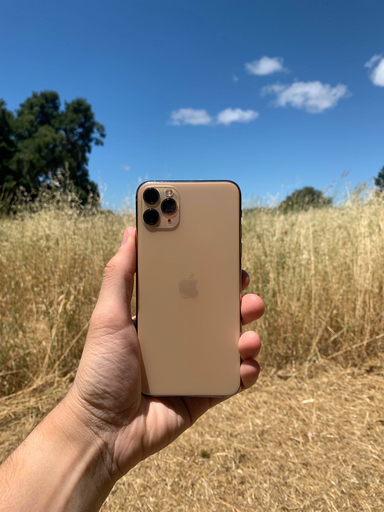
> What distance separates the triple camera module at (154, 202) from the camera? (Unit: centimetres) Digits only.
27.0
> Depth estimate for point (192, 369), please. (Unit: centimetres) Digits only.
26.3
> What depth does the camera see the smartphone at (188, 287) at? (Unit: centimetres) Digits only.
26.5
